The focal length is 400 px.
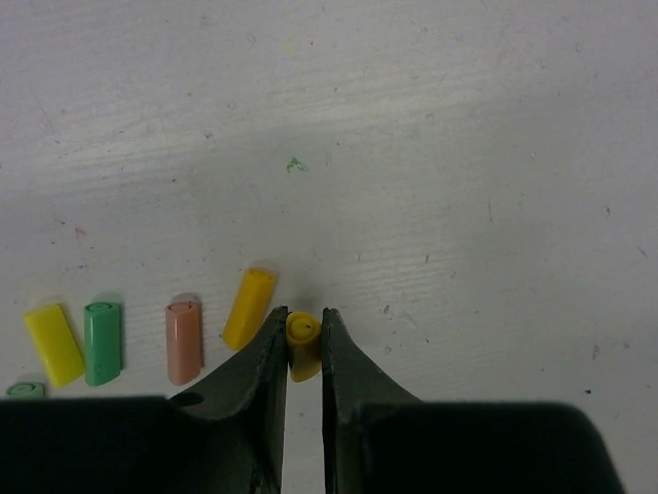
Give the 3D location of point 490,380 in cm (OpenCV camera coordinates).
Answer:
(7.0, 5.9, 18.0)

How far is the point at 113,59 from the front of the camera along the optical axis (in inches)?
5.40

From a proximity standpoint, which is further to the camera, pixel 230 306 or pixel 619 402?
pixel 619 402

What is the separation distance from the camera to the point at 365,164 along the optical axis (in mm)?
153

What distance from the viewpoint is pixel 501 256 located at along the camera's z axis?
0.166 meters

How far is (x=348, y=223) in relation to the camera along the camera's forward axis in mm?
158

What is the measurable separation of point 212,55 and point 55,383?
136 millimetres

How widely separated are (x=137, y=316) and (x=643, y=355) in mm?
224

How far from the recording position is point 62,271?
0.152 m

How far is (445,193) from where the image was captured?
0.158 metres

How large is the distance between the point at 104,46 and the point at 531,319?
19.7cm

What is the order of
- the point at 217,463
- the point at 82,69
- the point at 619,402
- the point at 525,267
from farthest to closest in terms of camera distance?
the point at 619,402 > the point at 525,267 > the point at 82,69 > the point at 217,463

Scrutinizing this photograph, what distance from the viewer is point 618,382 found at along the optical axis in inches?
7.33

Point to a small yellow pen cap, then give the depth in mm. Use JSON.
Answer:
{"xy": [302, 348], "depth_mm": 127}

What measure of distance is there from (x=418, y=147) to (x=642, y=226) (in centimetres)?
10.4

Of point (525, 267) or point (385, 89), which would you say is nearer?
point (385, 89)

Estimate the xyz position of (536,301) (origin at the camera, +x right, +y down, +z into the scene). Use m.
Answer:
(0.087, 0.022, 0.173)

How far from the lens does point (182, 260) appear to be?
155 millimetres
